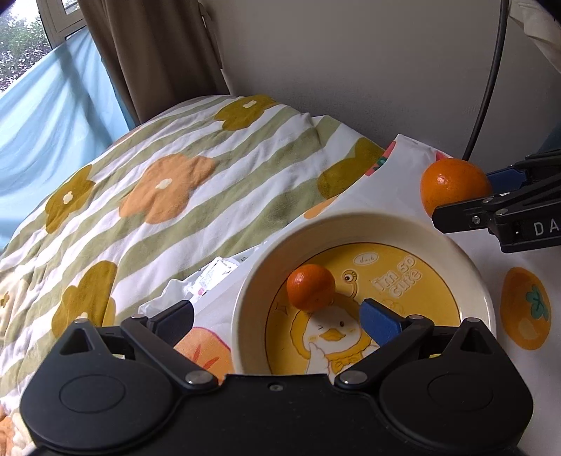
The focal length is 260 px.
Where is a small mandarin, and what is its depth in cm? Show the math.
Pixel: (310, 287)
Edges: (287, 295), (334, 279)
Size in the image = √((334 − 287)² + (295 − 279)²) = 50 px
Actual size ≈ 3.8 cm
Distance from the camera = focal length × actual size ÷ size in the image = 260 × 3.8 ÷ 50 = 19.8 cm
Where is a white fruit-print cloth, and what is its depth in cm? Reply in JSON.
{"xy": [403, 182], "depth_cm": 28.4}
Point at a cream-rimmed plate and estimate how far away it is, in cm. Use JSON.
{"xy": [466, 270], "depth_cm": 17.5}
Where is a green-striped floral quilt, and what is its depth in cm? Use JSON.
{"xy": [168, 196], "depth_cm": 62.6}
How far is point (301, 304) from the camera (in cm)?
19.2
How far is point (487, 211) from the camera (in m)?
0.105
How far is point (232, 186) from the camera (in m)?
0.613
